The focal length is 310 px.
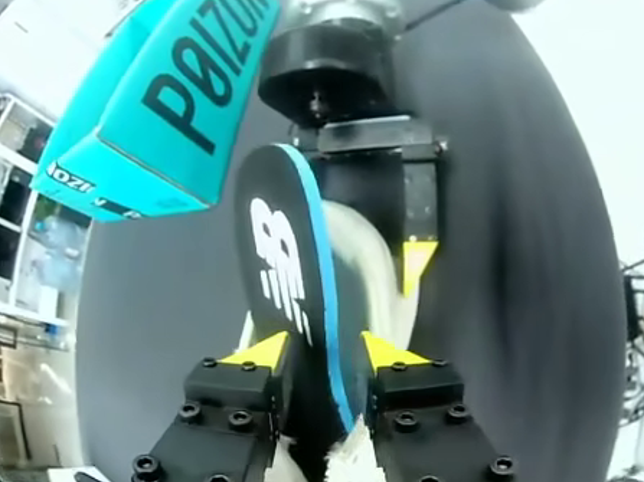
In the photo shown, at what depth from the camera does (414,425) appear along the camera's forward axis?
0.205 ft

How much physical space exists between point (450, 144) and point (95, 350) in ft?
1.753

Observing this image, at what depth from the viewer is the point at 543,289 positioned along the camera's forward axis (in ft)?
0.563

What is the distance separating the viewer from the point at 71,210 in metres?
1.827

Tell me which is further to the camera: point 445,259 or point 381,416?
point 445,259

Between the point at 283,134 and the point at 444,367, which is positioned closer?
the point at 444,367

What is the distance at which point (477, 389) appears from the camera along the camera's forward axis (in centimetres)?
17.2

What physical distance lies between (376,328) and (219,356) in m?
0.184

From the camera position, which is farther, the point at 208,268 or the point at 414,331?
the point at 208,268

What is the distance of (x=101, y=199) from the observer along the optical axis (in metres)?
0.304

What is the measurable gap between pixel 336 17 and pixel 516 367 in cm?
27.1

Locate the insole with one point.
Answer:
(293, 299)

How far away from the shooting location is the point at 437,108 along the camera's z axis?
24.6 centimetres

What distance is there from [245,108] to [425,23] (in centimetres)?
25.0

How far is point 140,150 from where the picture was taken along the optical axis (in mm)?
221

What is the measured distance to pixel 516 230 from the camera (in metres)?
0.191

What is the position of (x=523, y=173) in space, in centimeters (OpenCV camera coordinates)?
(16.1, -5.1, 19.9)

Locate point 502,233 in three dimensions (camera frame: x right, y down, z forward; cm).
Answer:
(13.2, -0.3, 19.6)
